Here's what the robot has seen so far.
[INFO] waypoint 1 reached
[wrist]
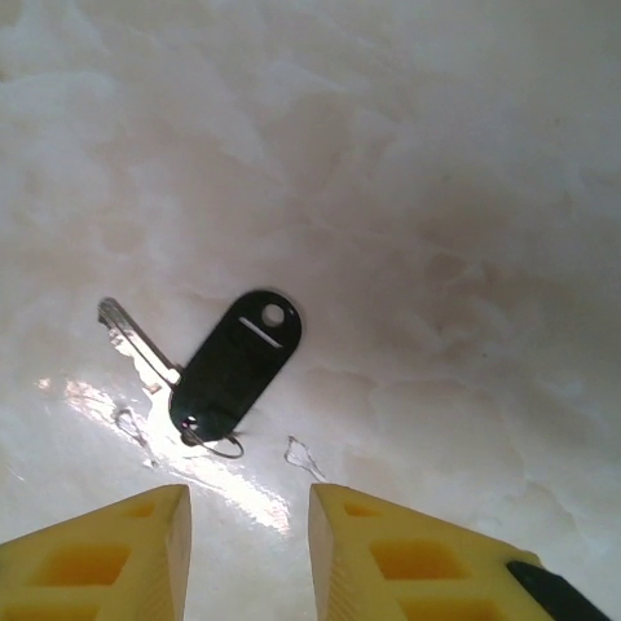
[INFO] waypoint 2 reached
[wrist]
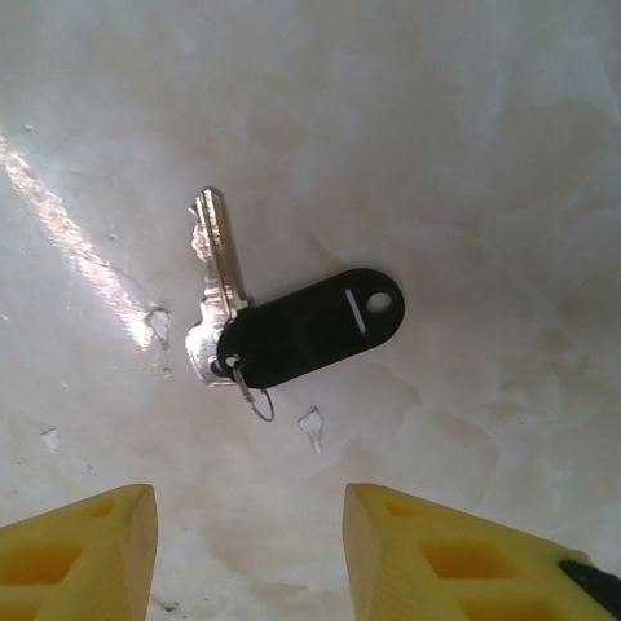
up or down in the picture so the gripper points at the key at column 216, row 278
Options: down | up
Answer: up
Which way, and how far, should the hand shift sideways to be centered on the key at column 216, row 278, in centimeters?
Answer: Left 0.8 cm
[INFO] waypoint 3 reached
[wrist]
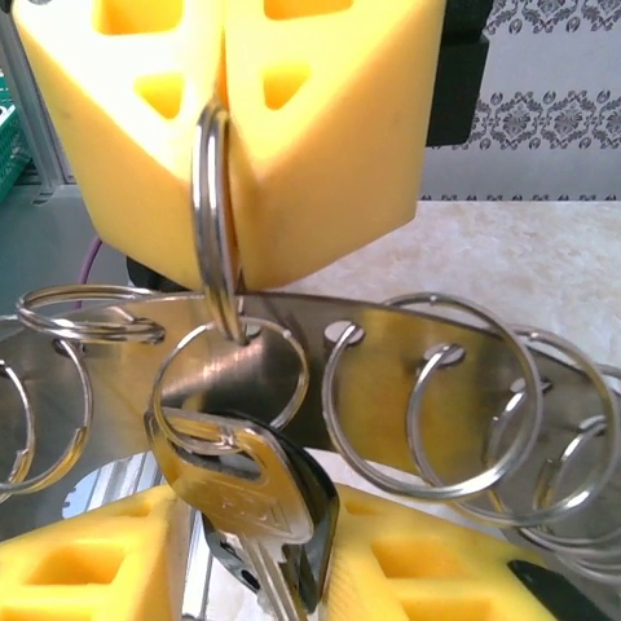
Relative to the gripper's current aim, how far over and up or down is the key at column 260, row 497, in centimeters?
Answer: Right 0.1 cm and up 2.0 cm
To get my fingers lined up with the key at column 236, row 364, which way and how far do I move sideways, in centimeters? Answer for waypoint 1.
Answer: Left 0.4 cm
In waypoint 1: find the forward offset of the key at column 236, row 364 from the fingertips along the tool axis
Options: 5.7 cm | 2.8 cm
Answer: 5.7 cm
